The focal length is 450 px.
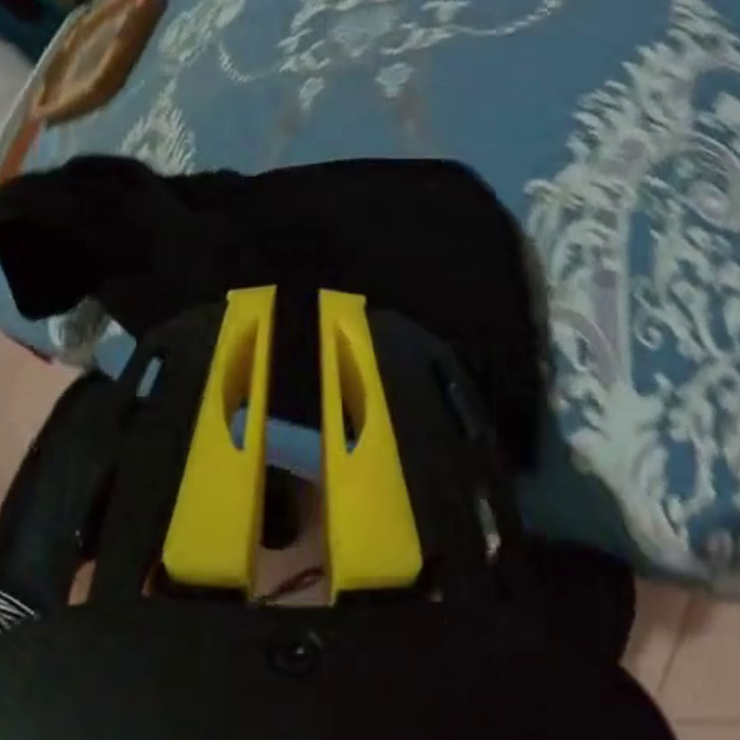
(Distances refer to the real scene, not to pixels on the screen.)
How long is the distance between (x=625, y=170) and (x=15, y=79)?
3.77 meters

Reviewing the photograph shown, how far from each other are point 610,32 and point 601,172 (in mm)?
162

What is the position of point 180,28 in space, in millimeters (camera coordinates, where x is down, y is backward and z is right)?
(-652, -643, -346)

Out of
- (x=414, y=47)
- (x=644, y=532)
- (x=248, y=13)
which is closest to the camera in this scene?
(x=644, y=532)

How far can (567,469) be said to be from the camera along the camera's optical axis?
27.0cm

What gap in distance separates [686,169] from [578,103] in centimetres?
10.6

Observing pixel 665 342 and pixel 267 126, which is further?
pixel 267 126

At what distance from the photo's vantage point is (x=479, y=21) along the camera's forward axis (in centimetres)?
37.5

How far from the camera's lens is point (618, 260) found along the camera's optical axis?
0.934ft

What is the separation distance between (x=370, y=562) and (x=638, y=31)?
0.47 m

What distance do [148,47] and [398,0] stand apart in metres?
0.59

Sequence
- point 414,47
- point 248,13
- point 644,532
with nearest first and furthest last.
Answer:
point 644,532
point 414,47
point 248,13

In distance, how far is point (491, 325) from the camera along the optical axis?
0.30 meters

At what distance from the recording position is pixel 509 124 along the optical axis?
34.1cm

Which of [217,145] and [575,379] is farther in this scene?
[217,145]

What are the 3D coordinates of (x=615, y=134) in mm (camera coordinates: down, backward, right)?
(-176, -299, 202)

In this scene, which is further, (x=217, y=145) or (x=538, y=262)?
(x=217, y=145)

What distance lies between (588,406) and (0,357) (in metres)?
2.64

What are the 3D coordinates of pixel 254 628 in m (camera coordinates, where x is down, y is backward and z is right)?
(0.033, -0.050, -0.013)

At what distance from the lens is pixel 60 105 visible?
699mm

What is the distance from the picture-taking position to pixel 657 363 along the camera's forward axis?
26.1cm

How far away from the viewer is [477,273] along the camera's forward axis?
30.8 centimetres

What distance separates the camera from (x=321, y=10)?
0.48 meters
